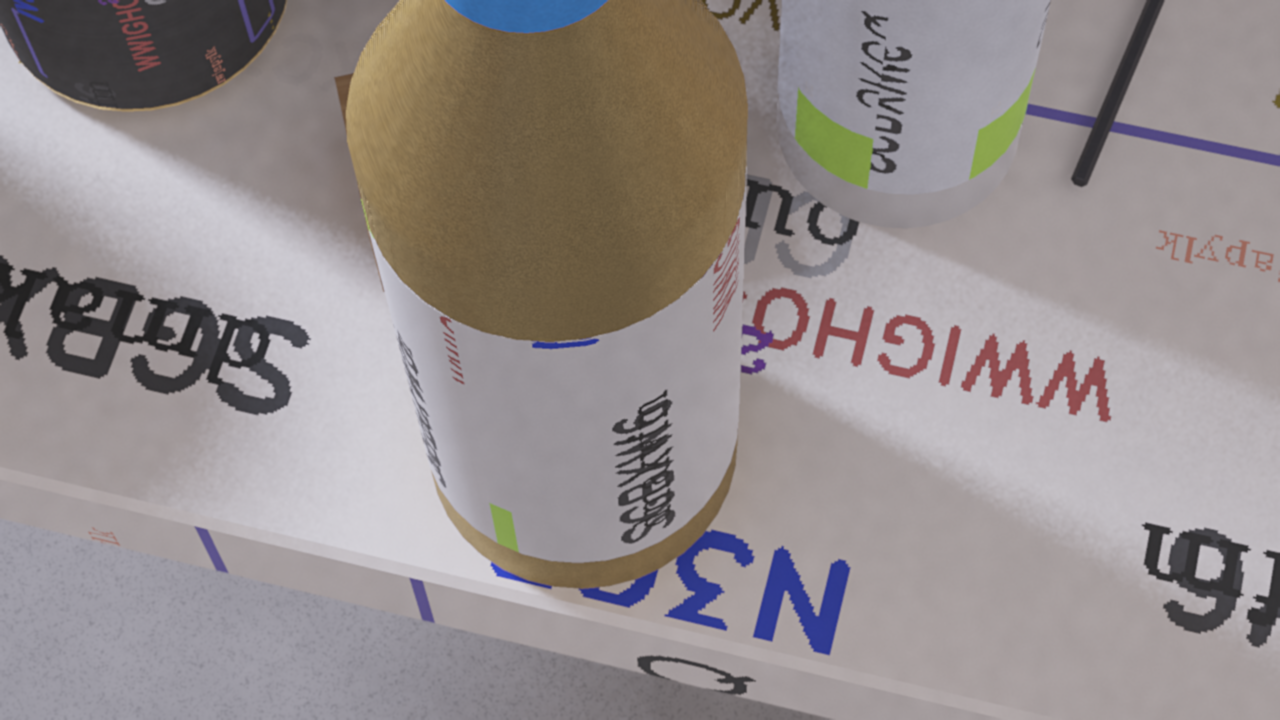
> Determine whether the spot at <573, 198> or the spot at <398, 376> is closer to the camera.
spot at <573, 198>
> Distance of the spot at <370, 116> from the lens (centimetres)?
38.0
> Work out how far the spot at <370, 116> is from the spot at <168, 223>. [centimetres]
16.6
> How far is the spot at <168, 223> from where the picture was taken (centimetres)?
53.4
> Tell me how far into the scene the spot at <330, 115> sits, measured from the camera. [centimetres]
54.5
> Quick check: how far is the spot at <859, 110> from the spot at <573, 198> (centimetres)?
13.8
> How far is the spot at <330, 115> located from the spot at <432, 458> (centimetres)?
10.5
> Distance of the spot at <859, 110> from the lens (centimetres)?
49.1
